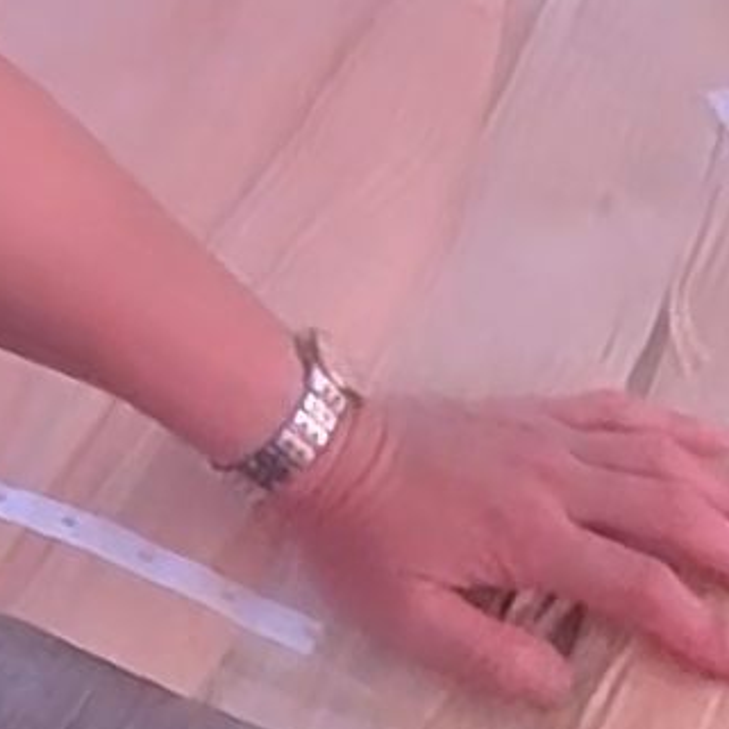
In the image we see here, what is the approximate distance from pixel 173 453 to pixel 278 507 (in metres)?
0.058

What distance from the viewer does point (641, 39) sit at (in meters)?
0.682

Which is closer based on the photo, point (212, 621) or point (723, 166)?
point (212, 621)

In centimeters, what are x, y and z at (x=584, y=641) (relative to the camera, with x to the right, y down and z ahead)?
(7.2, 9.1, 51.9)

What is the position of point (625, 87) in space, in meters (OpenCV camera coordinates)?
(0.107, -0.113, 0.664)

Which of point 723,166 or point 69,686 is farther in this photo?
point 723,166

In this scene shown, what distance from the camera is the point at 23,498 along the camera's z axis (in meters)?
0.568

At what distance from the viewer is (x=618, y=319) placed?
590 mm

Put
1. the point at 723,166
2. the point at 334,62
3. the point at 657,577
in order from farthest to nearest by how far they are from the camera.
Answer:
the point at 334,62, the point at 723,166, the point at 657,577

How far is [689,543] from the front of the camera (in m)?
0.508

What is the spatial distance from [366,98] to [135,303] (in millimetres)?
248

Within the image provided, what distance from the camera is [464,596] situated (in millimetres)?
513

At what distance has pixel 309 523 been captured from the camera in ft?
1.729

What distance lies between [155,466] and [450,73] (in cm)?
22.1

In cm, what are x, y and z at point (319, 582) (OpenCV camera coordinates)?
(-1.5, 7.3, 53.5)

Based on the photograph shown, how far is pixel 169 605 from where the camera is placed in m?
0.537

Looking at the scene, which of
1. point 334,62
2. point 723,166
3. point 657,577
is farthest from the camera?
point 334,62

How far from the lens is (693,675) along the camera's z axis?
50.6cm

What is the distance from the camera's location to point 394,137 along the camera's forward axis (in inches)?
26.33

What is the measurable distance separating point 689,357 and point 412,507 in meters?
0.130

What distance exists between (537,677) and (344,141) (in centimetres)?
26.5

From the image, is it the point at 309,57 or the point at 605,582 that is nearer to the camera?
the point at 605,582

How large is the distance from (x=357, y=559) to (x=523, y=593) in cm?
5.6
